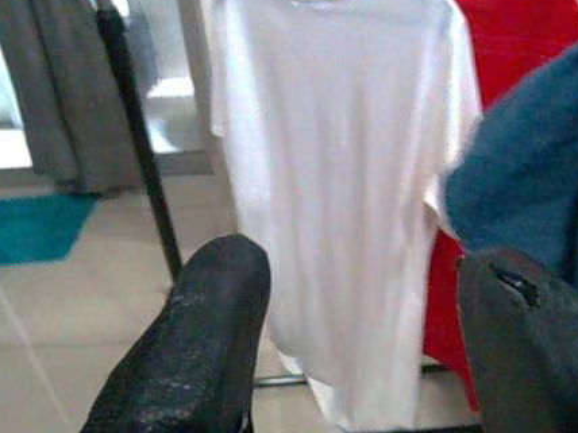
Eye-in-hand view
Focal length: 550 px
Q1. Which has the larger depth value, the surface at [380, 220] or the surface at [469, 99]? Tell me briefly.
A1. The surface at [380, 220].

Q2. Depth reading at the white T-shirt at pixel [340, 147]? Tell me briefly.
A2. Roughly 657 millimetres from the viewpoint.

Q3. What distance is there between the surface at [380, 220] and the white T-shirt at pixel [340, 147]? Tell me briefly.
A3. About 100 millimetres apart.

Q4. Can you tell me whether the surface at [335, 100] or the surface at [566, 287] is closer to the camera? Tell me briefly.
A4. The surface at [566, 287] is closer to the camera.

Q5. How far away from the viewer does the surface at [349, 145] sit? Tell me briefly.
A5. 643 millimetres or so.

